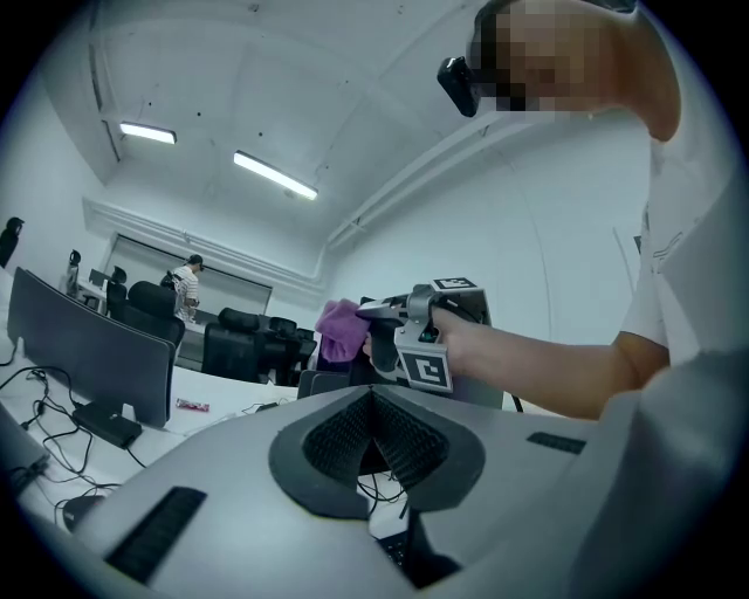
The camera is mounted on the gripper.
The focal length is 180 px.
teleop here, will the cloth fit between the pads at 20 centimetres open? Write 1 for yes and 0 for no. 1
camera to the cloth distance pls
Use centimeters. 27.0
